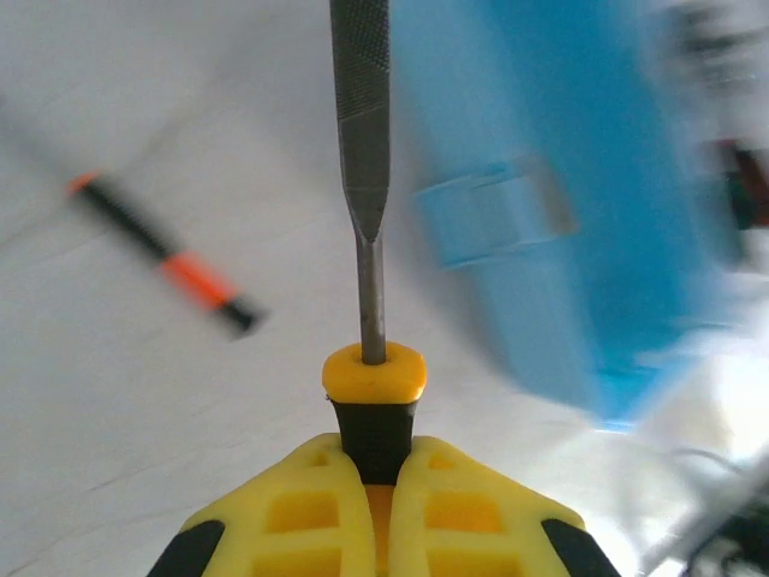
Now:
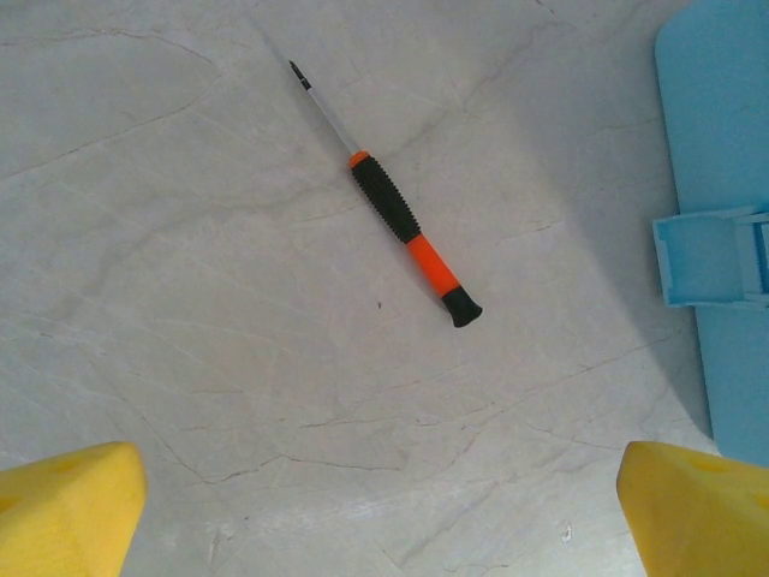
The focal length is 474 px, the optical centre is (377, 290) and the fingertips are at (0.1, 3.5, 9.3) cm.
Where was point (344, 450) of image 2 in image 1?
[147, 500]
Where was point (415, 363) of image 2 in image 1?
[208, 385]
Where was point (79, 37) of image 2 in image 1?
out of view
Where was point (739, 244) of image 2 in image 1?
[484, 204]
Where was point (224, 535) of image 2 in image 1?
out of view
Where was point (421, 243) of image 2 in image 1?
[179, 260]
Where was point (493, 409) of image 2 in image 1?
[306, 407]
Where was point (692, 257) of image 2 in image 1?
[453, 222]
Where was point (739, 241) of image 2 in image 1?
[483, 201]
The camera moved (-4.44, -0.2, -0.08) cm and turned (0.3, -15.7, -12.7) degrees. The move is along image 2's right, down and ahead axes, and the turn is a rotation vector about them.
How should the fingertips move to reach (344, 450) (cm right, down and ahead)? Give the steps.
In image 1: (147, 500)
Lens distortion: small
With the camera's turn undone = (147, 500) rotated by (-0.3, 15.7, 12.7) degrees = (255, 446)
Shift in x = 255 − 344 = -89 px
Pixels from centre = 255 − 377 = -122 px
Depth = (focal length × move right − pixels from centre × move ahead) ÷ shift = (474 × (-4.44) − (-122) × (-0.08)) ÷ (-89) = (-2104.56 − 9.76) ÷ (-89) = -2114.32 ÷ (-89) = 23.8 cm
Right of the camera = (x − centre x) × depth ÷ focal length = (344 − 377) × 23.8 ÷ 474 = -1.7 cm
Down from the camera = (y − centre y) × depth ÷ focal length = (450 − 290) × 23.8 ÷ 474 = 8.0 cm
From the fingertips = (right, down, depth) − fingertips = (-1.7, 8.0, 23.8) − (0.1, 3.5, 9.3) = (-1.8, 4.5, 14.5) cm
Between the fingers? no
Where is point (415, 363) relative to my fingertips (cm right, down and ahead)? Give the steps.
In image 1: (208, 385)
Lens distortion: small
With the camera's turn undone = (208, 385) rotated by (-0.3, 15.7, 12.7) degrees = (328, 358)
Shift in x = 328 − 415 = -87 px
Pixels from centre = 328 − 377 = -49 px
Depth = (focal length × move right − pixels from centre × move ahead) ÷ shift = (474 × (-4.44) − (-49) × (-0.08)) ÷ (-87) = (-2104.56 − 3.92) ÷ (-87) = -2108.48 ÷ (-87) = 24.2 cm
Right of the camera = (x − centre x) × depth ÷ focal length = (415 − 377) × 24.2 ÷ 474 = 1.9 cm
Down from the camera = (y − centre y) × depth ÷ focal length = (363 − 290) × 24.2 ÷ 474 = 3.7 cm
From the fingertips = (right, down, depth) − fingertips = (1.9, 3.7, 24.2) − (0.1, 3.5, 9.3) = (1.8, 0.2, 14.9) cm
Between the fingers? no
